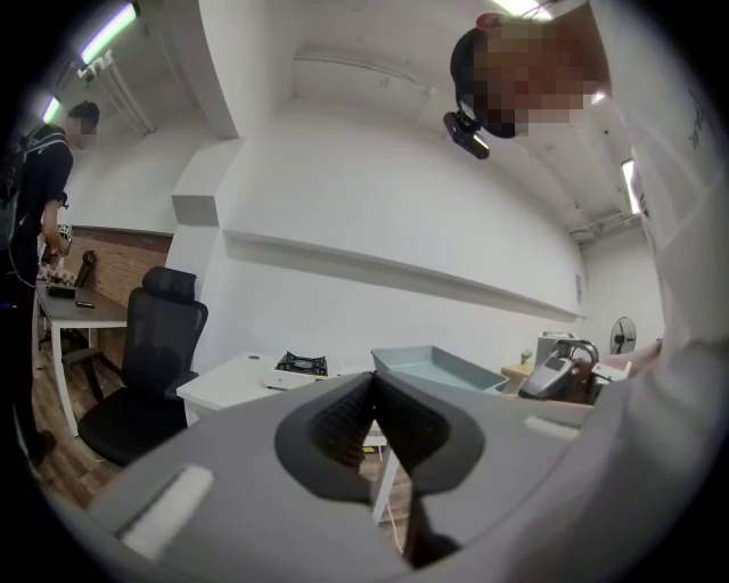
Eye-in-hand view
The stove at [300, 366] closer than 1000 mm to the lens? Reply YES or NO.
YES
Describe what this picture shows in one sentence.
A fisheye view over a gripper's dark jaws shows a white-walled room with a portable stove, a pale blue-grey tray, a black office chair and two people whose faces are blurred.
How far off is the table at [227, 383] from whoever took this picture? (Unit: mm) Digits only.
475
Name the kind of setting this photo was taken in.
An indoor workspace with white walls
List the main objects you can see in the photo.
Office chair, portable stove, tray, tables, fan
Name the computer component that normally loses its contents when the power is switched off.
RAM
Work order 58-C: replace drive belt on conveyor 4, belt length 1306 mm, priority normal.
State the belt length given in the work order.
1306 mm
